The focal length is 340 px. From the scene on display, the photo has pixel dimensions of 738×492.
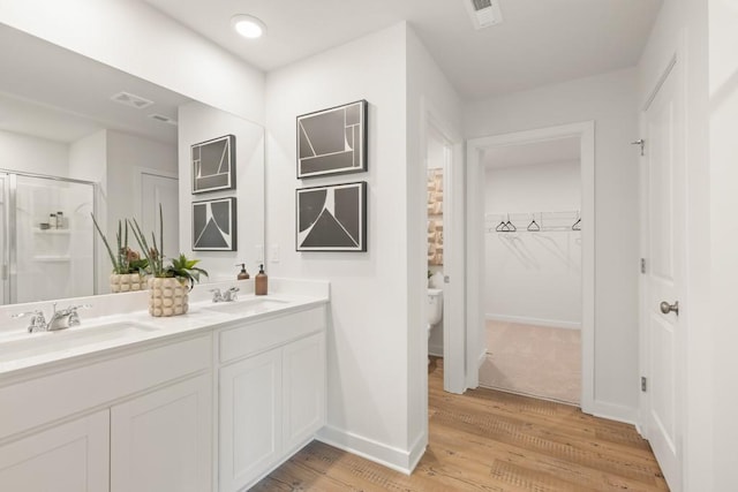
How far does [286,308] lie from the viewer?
1.85 m

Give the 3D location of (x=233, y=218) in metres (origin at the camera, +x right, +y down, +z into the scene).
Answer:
(-0.91, -0.19, 2.29)

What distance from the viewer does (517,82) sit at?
8.60 ft

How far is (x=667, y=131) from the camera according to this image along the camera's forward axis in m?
1.76

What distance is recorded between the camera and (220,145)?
2.19 meters

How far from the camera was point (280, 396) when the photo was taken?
1.81m

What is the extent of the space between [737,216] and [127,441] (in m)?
2.27

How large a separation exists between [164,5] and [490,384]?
3.55m

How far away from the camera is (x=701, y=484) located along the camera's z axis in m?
1.27

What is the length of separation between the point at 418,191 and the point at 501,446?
167 centimetres

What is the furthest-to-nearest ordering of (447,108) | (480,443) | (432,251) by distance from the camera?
(432,251) > (447,108) > (480,443)

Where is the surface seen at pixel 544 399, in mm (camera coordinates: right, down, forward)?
(1428, 1245, 2760)

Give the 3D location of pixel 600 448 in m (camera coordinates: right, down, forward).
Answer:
(1.42, 1.25, 2.09)

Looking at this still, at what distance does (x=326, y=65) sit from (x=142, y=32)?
995mm

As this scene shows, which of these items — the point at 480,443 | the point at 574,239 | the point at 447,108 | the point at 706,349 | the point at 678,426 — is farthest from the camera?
the point at 574,239

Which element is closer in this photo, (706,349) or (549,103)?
(706,349)

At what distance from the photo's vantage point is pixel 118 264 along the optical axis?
1.72 metres

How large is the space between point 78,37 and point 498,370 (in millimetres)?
3829

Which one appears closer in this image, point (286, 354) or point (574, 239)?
point (286, 354)

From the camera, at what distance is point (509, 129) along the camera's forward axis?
2811mm

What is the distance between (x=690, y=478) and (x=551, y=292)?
4062mm

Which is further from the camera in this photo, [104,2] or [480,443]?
[480,443]

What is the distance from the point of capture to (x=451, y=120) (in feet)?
8.75
